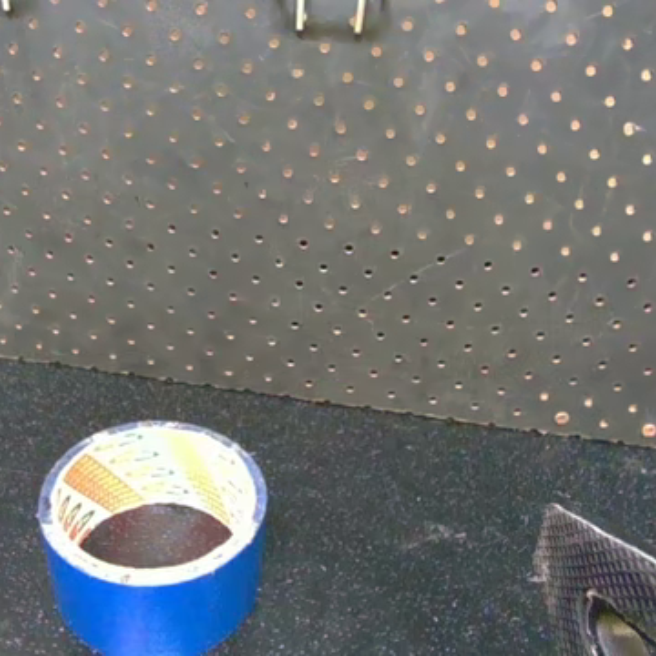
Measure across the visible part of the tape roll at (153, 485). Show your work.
Physical span ≈ 8.1 cm
Opposite edges: (42, 537), (261, 537)
Span in pixels = 261 - 42 = 219 px
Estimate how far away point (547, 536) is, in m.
0.096
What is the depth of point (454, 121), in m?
0.301
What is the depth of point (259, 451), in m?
0.343
